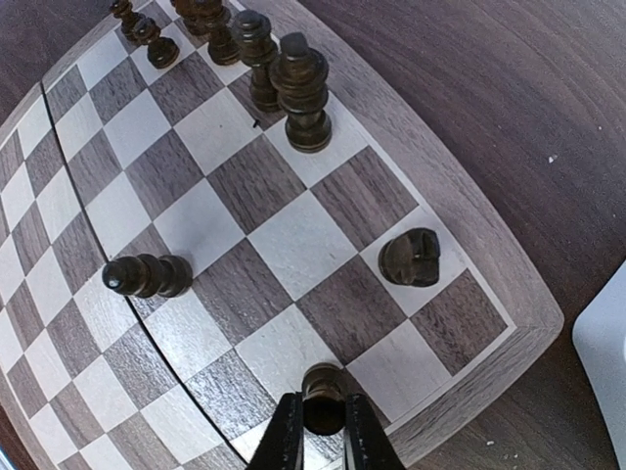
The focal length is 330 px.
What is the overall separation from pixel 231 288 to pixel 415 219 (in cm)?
7.4

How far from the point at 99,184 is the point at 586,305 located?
0.832 ft

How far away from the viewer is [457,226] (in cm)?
12.0

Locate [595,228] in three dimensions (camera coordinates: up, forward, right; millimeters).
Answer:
(2, 139, 153)

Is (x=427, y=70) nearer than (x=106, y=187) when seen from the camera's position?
No

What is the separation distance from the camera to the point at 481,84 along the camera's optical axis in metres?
0.15

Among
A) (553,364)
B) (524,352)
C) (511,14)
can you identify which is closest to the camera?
(524,352)

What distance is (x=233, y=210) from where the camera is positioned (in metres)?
0.13

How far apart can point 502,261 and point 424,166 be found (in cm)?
4.9

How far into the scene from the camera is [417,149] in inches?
4.92

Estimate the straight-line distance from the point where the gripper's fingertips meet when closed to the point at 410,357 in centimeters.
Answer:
4.1

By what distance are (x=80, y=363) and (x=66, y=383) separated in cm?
1.9

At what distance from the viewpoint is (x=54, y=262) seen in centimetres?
12.8

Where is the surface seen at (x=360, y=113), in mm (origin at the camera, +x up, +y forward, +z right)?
(48, 128, 17)

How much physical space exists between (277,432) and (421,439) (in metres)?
0.07

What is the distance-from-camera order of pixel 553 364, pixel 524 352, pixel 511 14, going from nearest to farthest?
pixel 524 352 → pixel 553 364 → pixel 511 14

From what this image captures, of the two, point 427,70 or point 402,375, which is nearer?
point 402,375

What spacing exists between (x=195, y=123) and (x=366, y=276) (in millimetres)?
96

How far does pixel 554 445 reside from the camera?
0.410ft

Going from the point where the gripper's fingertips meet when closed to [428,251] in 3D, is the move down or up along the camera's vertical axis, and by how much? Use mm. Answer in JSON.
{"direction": "up", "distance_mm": 50}

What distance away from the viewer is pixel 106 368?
0.395 ft

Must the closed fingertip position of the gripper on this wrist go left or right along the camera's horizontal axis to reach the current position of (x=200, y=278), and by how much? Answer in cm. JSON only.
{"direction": "left", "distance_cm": 4.7}

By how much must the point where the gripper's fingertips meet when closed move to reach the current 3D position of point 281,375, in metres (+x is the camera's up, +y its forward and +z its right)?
(0.001, 0.024, -0.015)

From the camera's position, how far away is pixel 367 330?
0.384 feet

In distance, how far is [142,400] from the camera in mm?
118

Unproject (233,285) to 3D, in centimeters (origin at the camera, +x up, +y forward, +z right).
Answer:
(-2.0, 12.2, -3.2)
